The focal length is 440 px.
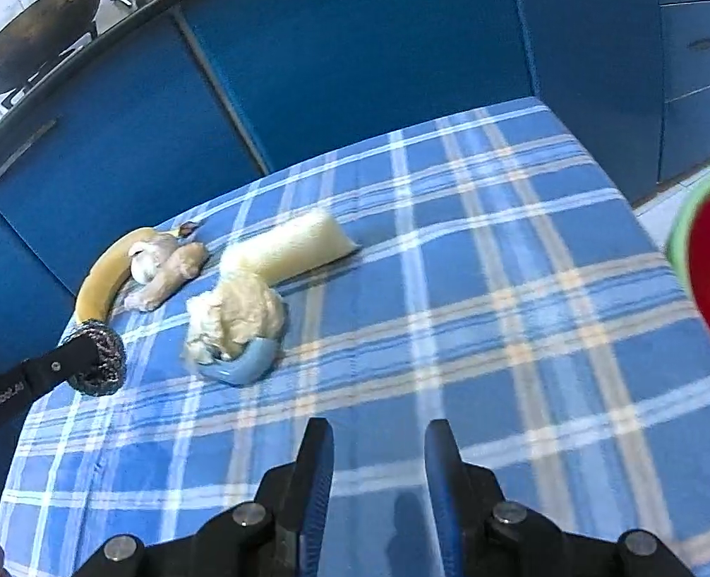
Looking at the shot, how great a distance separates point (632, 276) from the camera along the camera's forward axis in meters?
0.20

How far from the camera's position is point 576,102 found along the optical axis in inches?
27.04

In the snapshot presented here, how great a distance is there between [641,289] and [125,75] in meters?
0.60

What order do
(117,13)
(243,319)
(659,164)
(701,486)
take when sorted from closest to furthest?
(701,486), (243,319), (117,13), (659,164)

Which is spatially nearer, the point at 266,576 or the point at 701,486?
the point at 266,576

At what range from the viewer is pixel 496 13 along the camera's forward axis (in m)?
0.55

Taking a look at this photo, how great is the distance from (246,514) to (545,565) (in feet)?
0.19

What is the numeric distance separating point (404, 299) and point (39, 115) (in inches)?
21.93

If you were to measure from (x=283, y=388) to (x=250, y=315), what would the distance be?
4.7 centimetres

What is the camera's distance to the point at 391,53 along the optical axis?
556 mm

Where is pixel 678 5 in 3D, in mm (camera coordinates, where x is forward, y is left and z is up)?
(581, -673, 633)

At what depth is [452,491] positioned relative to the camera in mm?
83

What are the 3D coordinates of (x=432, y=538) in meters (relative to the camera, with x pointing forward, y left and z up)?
(0.155, -0.031, -0.102)

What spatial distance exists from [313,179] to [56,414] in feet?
1.09

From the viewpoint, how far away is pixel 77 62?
42.1cm

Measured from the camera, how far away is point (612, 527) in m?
0.13

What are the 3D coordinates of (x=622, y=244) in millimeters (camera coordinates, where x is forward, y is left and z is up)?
(218, -155, 28)

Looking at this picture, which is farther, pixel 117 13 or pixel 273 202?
pixel 117 13

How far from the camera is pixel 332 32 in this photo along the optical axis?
0.52 m

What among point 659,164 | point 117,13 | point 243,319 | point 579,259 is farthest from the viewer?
point 659,164

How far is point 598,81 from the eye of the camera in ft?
2.19

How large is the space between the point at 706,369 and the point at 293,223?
244 millimetres
